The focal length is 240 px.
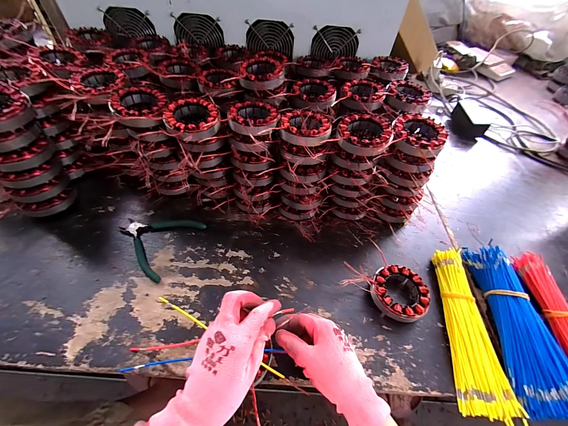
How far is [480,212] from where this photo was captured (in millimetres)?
553

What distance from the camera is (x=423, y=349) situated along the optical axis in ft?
1.18

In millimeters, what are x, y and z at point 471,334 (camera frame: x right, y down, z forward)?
(278, 180, 359)

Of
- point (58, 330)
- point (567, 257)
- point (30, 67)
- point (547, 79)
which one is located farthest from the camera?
point (547, 79)

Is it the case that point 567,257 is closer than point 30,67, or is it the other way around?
point 30,67

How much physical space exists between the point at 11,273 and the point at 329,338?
19.92 inches

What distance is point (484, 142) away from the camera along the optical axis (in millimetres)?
742

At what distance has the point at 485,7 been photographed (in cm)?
116.9

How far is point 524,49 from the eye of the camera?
109.7 cm

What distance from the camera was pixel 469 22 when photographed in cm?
121.2

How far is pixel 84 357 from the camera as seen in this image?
32.0 centimetres

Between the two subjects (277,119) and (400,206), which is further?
(400,206)

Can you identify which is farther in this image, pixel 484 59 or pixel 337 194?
pixel 484 59

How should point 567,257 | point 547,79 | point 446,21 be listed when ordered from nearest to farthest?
point 567,257, point 547,79, point 446,21

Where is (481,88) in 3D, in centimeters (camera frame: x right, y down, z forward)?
(77.3, -48.7, 94.8)

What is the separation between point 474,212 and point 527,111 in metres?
0.67

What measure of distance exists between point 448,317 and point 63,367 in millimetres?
548

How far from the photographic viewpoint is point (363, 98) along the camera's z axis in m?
0.47

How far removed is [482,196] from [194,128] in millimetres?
671

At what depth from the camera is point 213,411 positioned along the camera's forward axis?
0.23 m

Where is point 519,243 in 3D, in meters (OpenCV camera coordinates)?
(0.488, 0.064, 0.502)

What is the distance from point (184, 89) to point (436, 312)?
24.29 inches

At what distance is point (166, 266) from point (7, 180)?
292 mm
